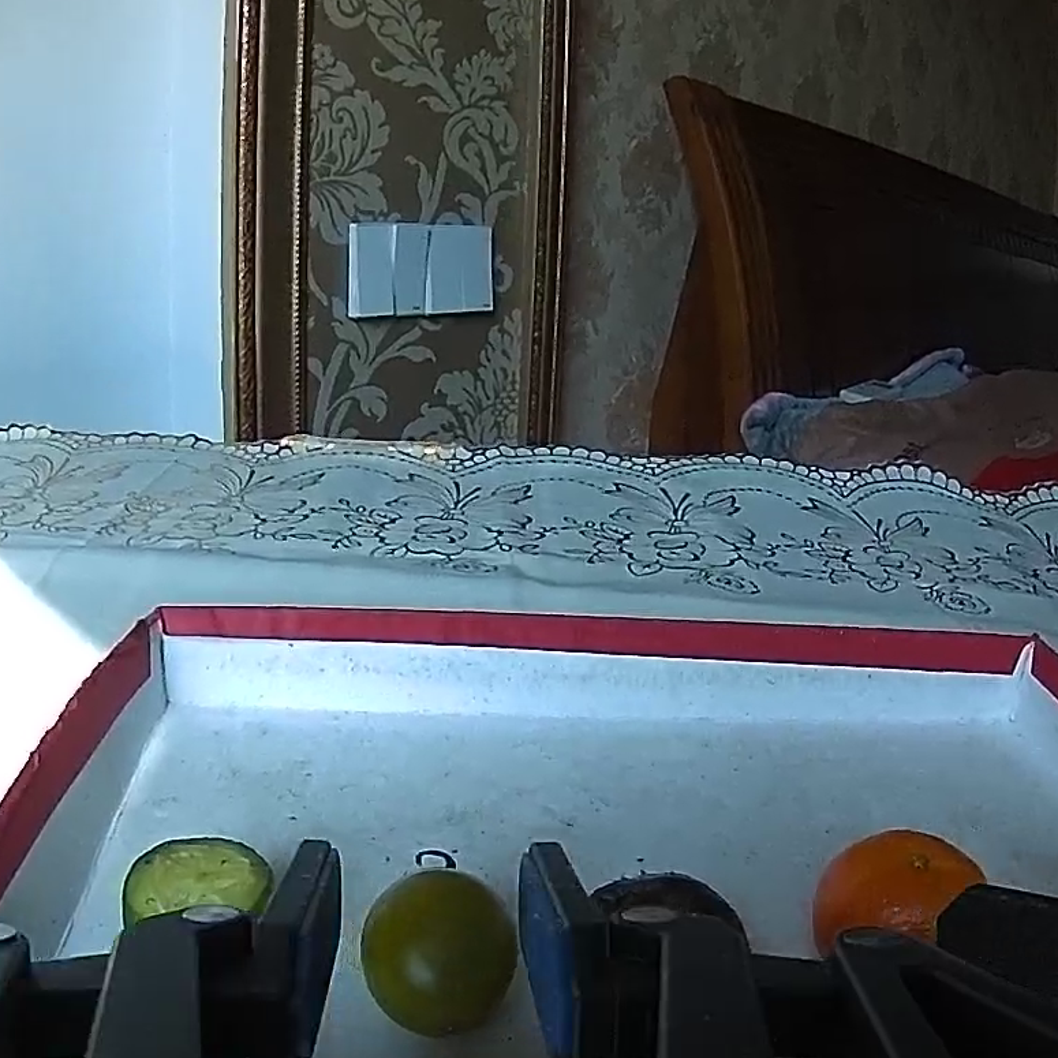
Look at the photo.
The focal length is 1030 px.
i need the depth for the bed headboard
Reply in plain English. From where the picture was taken, the bed headboard is about 1.323 m away.
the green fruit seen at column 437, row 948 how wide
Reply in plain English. The estimated width of the green fruit seen at column 437, row 948 is 0.033 m.
